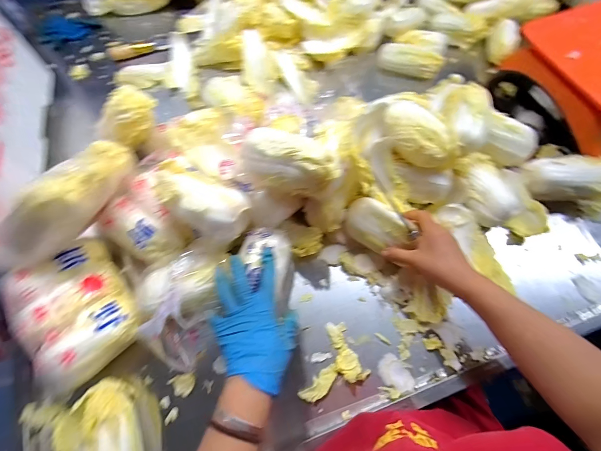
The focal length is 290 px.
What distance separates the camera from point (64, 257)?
1.336ft

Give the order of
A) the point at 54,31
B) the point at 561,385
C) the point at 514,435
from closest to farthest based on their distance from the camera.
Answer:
the point at 514,435 → the point at 561,385 → the point at 54,31

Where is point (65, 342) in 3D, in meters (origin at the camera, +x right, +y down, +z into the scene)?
(-0.292, 0.145, 0.360)

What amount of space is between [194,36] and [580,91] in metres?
0.769

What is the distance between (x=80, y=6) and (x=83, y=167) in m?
0.623

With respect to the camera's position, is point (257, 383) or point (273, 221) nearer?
point (257, 383)

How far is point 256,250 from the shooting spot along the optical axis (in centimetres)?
40.5

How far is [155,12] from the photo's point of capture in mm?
730

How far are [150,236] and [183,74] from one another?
40.1cm

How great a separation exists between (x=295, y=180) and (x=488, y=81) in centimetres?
58.4

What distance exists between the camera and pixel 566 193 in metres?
0.471

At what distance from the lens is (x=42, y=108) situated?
54.3 centimetres

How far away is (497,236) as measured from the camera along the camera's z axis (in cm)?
51.0

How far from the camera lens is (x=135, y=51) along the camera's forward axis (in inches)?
26.00

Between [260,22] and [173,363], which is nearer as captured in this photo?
[173,363]

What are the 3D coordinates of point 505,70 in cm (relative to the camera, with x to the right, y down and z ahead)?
(42.4, -32.1, 60.1)

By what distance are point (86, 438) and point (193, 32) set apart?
0.779 m

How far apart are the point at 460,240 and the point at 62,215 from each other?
1.843ft

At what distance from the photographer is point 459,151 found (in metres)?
0.439

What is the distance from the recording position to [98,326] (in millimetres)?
373

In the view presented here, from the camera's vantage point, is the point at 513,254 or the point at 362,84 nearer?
the point at 513,254

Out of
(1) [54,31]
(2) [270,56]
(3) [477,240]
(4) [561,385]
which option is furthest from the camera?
(1) [54,31]

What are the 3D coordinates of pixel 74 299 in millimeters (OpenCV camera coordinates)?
(-300, 98, 385)
